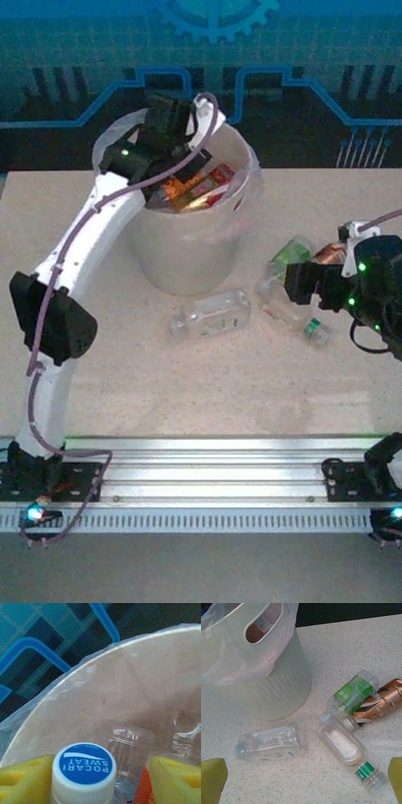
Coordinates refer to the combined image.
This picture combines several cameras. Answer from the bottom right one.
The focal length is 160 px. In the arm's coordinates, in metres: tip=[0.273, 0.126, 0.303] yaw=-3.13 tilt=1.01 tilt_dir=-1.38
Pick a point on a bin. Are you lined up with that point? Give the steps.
Bin: pixel (274, 687)
Spot straight below the gripper: (346, 790)
Offset right in the image: about -0.108 m
Offset up in the image: about 0.182 m
Image right, in the arm's axes = (cos(yaw), sin(yaw)) = (cos(-3.13), sin(-3.13)) = (-1.000, -0.012)
Image up, in the arm's axes = (-sin(yaw), cos(yaw)) = (0.012, -1.000)
Move = offset right * image right + offset up * image up = -0.108 * (-1.000, -0.012) + 0.182 * (0.012, -1.000) = (0.110, -0.181) m
Target = tip + move = (0.273, 0.126) + (0.110, -0.181) = (0.383, -0.055) m
Length of the move = sqrt(0.110^2 + (-0.181)^2) = 0.212 m
Lined up (within 0.02 m)? 0.212 >= 0.02, so no
